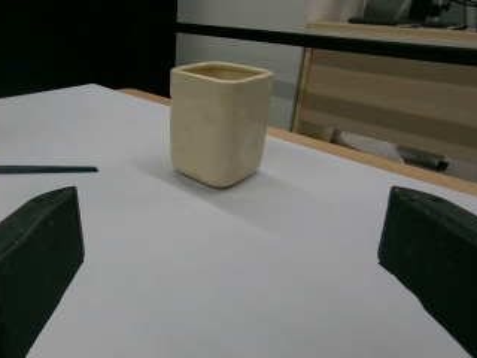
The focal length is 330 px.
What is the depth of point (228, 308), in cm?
19.6
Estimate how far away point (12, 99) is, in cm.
58.2
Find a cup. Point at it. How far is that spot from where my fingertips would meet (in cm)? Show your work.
Where the fingertips would meet: at (227, 197), depth ≈ 11.2 cm
Cup: at (219, 90), depth ≈ 27.2 cm
Ahead = object depth - fingertip depth = 27.2 - 11.2 = 16.0 cm
Right of the fingertips ≈ 0.6 cm
Down from the fingertips ≈ -8.1 cm
Straight-line distance = √(ahead² + right² + down²) = √(16.0² + 0.6² + (-8.1)²) = 17.9 cm
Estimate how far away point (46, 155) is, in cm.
37.9
